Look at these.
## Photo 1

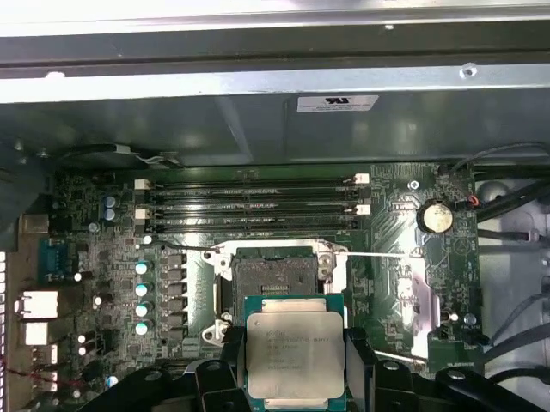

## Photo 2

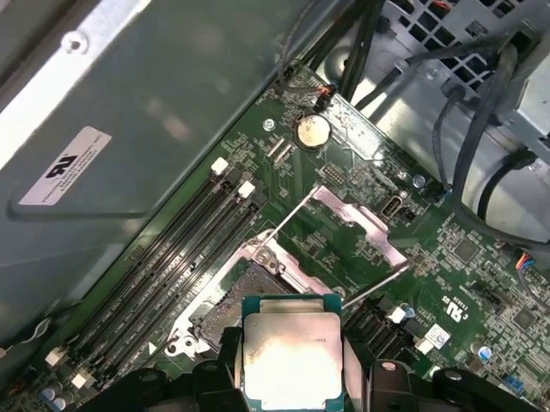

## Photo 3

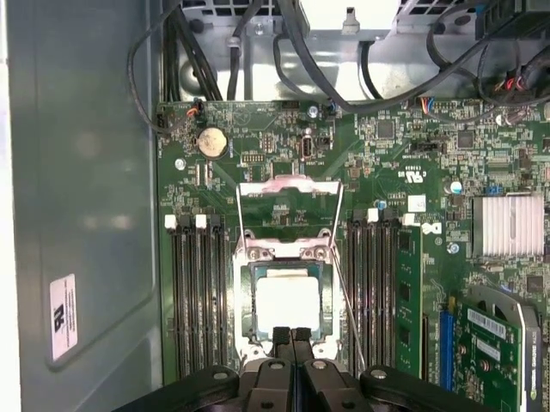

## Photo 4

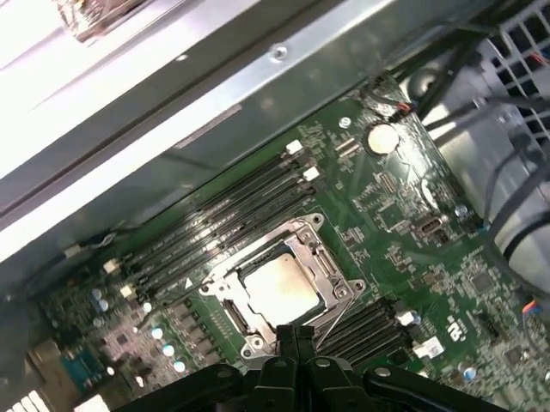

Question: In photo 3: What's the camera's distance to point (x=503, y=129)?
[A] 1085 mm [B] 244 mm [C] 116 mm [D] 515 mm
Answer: [B]

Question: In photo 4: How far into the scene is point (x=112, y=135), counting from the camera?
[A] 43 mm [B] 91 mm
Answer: [B]

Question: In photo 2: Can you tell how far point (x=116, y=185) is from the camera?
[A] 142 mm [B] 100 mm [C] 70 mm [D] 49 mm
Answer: [A]

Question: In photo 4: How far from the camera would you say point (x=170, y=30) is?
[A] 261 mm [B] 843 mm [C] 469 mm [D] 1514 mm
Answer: [A]

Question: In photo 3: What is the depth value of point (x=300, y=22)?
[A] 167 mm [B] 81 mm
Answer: [A]

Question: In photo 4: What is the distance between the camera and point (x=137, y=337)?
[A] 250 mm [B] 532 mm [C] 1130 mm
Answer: [A]

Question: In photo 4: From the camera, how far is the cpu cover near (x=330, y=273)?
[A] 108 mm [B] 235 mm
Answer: [B]

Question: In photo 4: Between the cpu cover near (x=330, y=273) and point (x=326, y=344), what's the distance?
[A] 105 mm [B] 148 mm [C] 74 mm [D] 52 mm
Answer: [D]

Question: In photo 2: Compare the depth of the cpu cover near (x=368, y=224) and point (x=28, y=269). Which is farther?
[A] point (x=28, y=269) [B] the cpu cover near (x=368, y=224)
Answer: [B]

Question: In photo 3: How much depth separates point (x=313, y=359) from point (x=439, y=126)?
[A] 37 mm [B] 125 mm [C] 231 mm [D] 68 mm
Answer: [B]

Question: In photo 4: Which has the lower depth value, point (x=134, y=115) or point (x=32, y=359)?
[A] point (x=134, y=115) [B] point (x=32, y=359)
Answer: [A]

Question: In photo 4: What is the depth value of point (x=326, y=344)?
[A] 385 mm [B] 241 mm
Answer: [B]

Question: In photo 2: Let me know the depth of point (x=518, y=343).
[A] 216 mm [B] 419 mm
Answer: [A]

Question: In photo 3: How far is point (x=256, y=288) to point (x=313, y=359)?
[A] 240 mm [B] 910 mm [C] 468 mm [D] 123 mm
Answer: [D]

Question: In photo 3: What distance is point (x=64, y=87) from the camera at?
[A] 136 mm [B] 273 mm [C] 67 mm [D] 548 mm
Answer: [A]

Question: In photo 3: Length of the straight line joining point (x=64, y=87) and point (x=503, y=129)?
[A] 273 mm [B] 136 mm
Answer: [A]

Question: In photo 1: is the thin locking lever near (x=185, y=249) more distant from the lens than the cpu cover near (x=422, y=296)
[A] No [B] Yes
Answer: [B]

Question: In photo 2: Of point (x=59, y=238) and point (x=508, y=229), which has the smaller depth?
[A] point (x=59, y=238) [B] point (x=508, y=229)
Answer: [A]

